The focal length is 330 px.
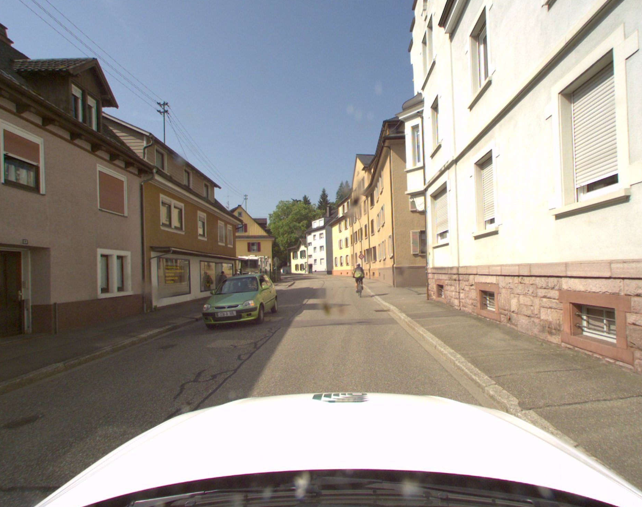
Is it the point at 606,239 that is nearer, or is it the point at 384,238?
the point at 606,239

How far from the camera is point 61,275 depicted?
358 inches

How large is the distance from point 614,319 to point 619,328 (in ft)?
0.42

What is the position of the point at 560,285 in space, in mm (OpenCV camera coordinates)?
(3718, 489, 4981)

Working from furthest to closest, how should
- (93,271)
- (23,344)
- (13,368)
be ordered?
(93,271) > (23,344) > (13,368)

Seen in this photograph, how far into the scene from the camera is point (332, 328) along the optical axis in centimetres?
827

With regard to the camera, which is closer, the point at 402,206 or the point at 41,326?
the point at 41,326

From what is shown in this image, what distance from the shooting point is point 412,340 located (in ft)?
22.1

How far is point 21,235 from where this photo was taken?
26.3 feet

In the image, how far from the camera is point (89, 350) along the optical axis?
23.6 ft

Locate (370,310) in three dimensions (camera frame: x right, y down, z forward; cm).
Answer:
(173, 198, 1144)

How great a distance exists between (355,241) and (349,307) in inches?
1345

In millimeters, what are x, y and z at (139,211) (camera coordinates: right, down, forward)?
(-6775, -1546, 12937)

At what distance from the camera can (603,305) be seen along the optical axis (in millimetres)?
4131

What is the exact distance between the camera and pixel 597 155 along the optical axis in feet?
14.8

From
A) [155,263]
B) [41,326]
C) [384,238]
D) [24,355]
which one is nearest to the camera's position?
[24,355]

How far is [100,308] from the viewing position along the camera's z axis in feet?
34.2

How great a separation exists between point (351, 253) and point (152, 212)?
38.4 m

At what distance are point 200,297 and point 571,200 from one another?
17177 mm

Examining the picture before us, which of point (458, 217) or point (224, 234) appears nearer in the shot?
point (458, 217)

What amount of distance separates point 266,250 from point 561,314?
146 ft

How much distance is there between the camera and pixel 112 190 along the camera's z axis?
1148cm

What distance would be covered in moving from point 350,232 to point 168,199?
36.9m
